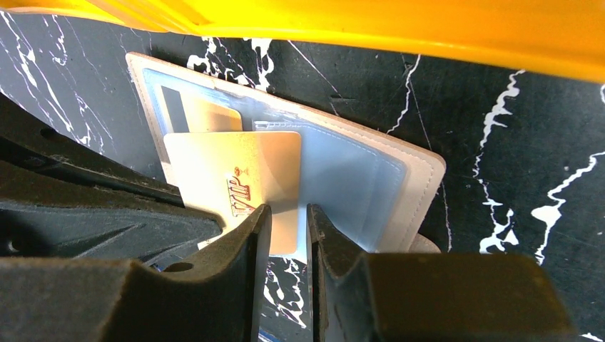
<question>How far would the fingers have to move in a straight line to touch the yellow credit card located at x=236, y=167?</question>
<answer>33 mm</answer>
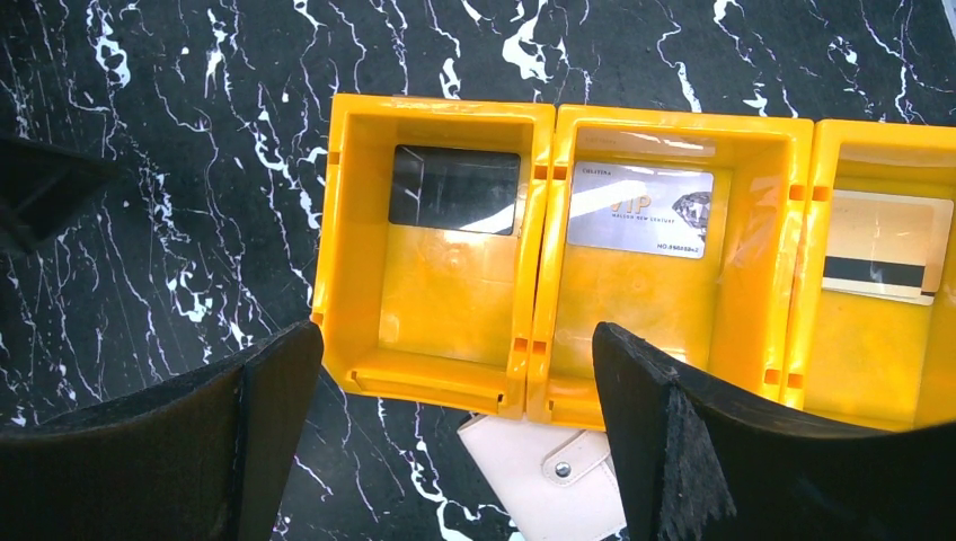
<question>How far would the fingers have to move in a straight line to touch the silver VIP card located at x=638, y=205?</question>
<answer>205 mm</answer>
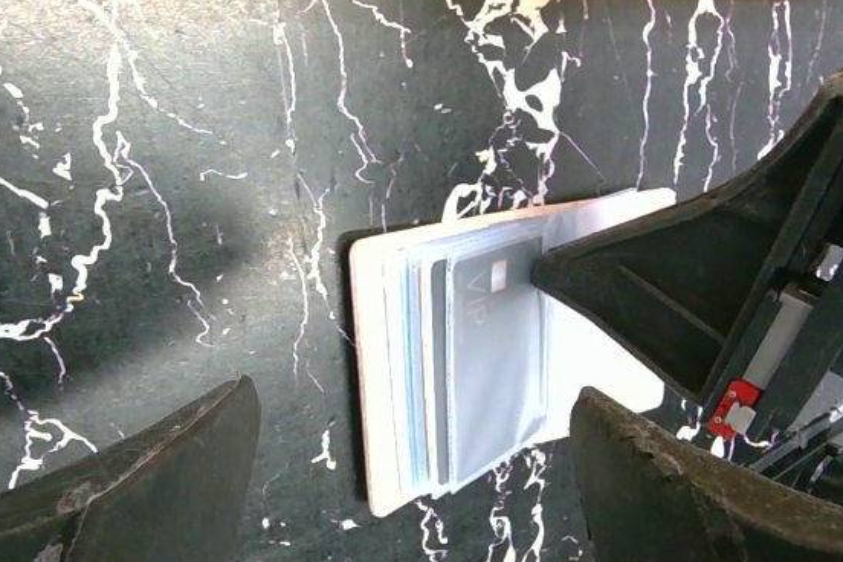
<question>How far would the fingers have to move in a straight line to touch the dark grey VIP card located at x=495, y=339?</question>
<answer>107 mm</answer>
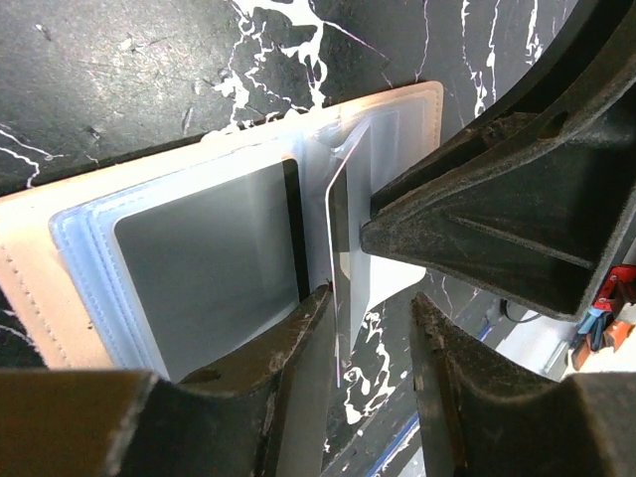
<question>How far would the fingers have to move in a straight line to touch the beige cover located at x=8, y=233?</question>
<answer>99 mm</answer>
